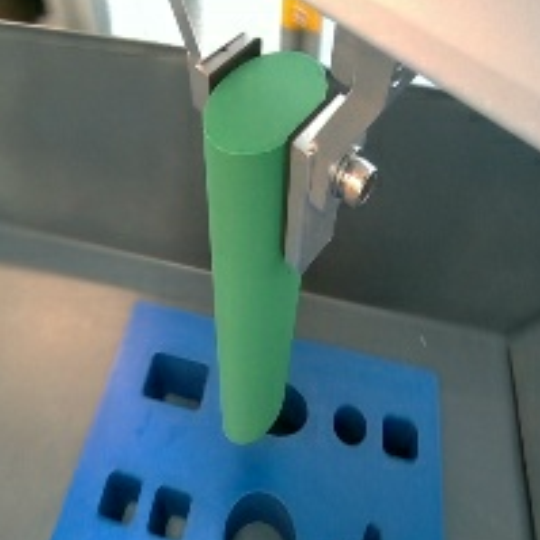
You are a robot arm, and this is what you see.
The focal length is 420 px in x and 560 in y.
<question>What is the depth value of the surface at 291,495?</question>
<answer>25.9cm from the camera.</answer>
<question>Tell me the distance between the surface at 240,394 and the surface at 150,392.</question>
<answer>I'd say 14.1cm.</answer>
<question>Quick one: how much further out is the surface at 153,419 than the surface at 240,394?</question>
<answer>Approximately 8.9cm.</answer>
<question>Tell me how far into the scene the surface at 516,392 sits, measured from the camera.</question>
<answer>Roughly 35.2cm.</answer>
